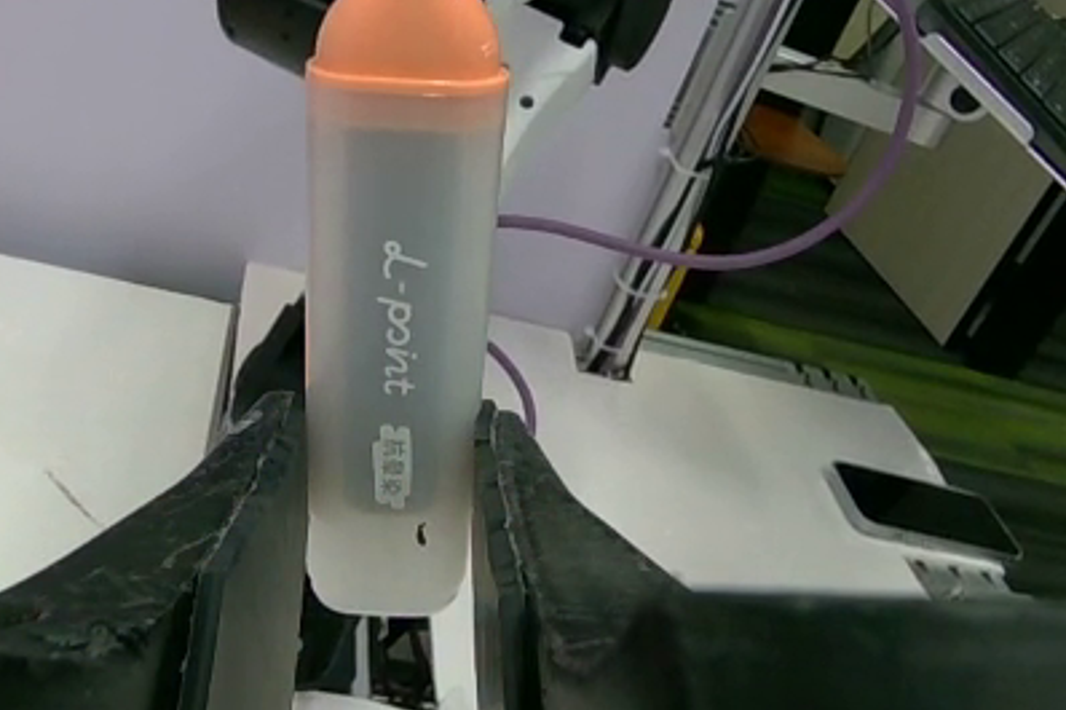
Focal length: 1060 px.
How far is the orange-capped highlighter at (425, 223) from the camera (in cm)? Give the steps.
Physical span: about 2.1 cm
Opposite edges: (312, 223), (491, 223)
Span in the image = 491 - 312 = 179 px
Depth = focal length * physical span / span in the image = 1060 * 2.1 / 179 = 12.4 cm
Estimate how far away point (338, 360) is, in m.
0.13
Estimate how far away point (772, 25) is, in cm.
70.0
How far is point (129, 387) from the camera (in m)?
0.67
